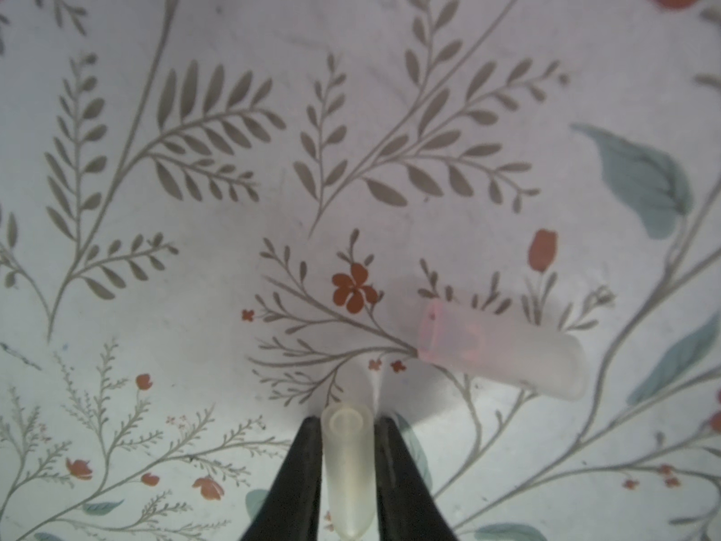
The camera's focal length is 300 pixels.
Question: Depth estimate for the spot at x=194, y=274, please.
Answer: 86 millimeters

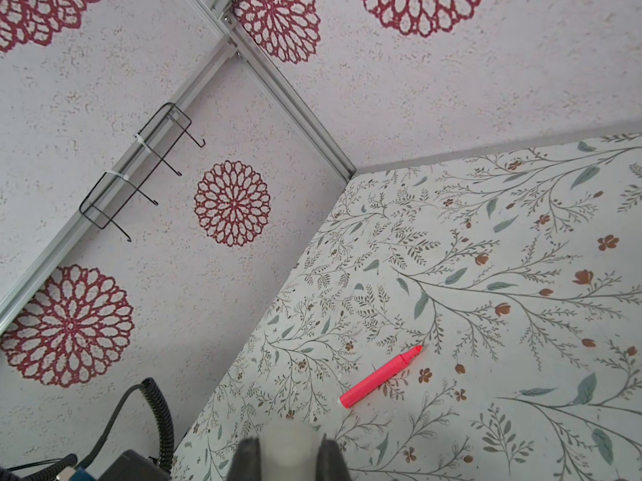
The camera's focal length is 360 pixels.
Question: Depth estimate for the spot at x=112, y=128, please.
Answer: 621 millimeters

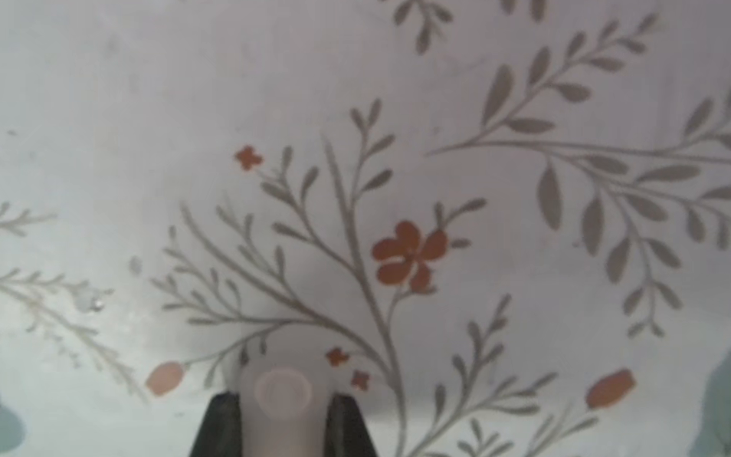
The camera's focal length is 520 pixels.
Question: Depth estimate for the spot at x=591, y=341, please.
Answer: 108 millimeters

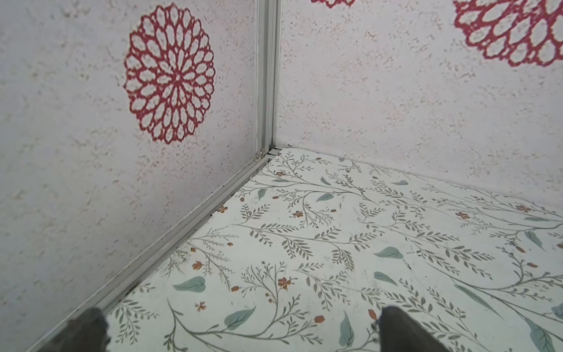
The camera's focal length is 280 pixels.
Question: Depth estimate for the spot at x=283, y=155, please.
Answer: 553 millimeters

